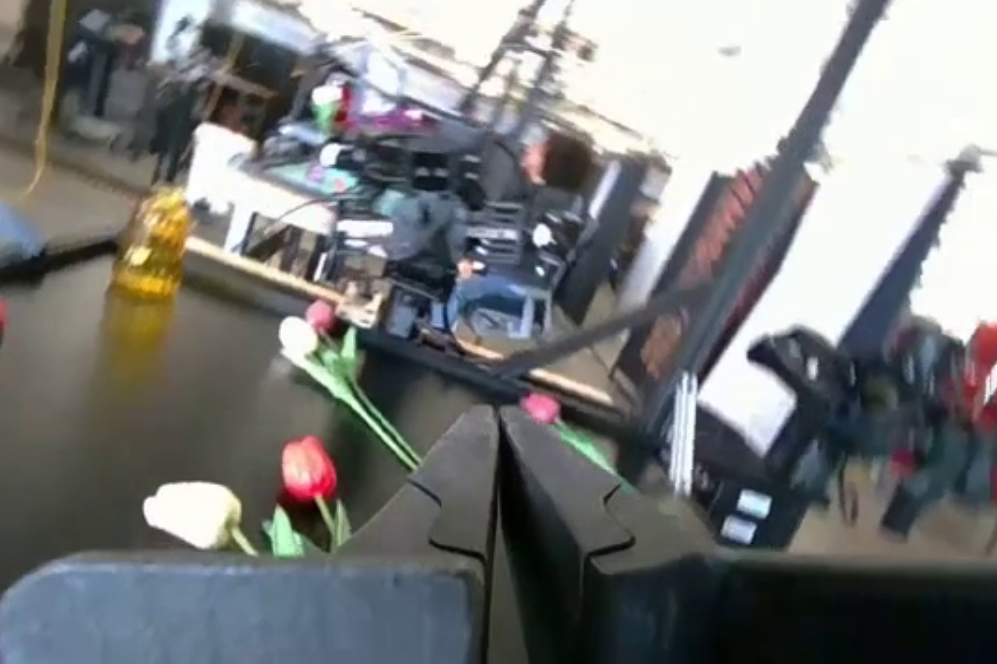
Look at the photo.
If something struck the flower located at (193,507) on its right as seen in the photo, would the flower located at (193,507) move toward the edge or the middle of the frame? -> the edge
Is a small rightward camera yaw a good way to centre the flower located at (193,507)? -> no
